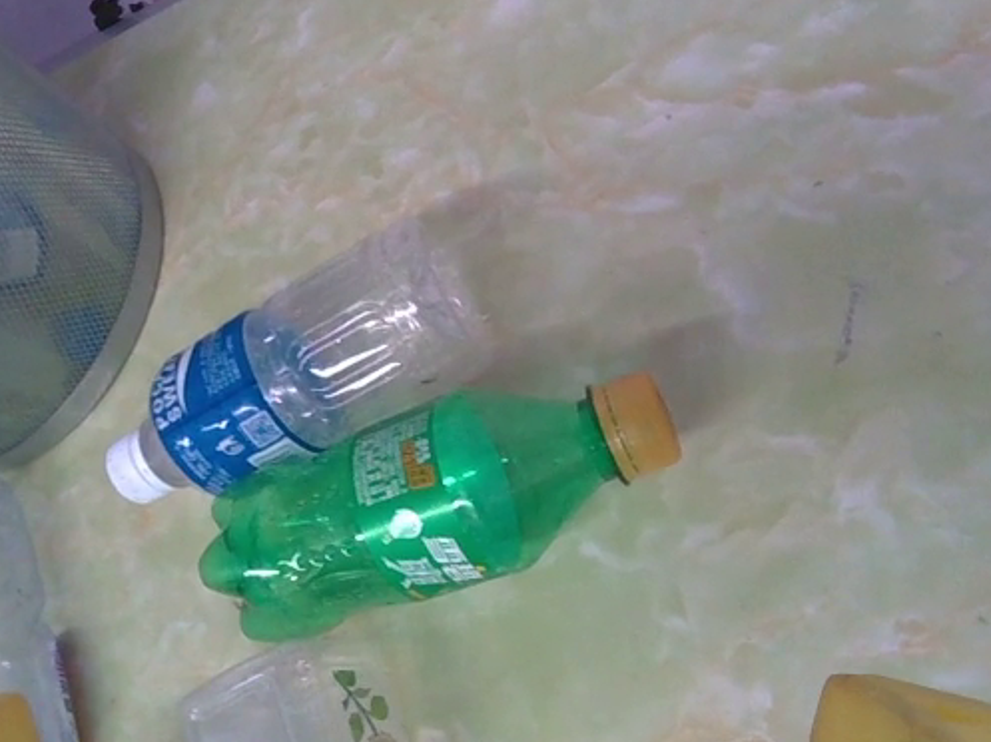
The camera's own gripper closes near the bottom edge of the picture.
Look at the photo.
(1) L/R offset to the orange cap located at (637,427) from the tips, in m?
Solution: My estimate is 0.063 meters right.
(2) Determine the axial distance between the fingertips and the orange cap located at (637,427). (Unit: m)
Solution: The orange cap located at (637,427): 0.130 meters.
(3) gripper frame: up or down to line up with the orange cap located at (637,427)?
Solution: Shift down.
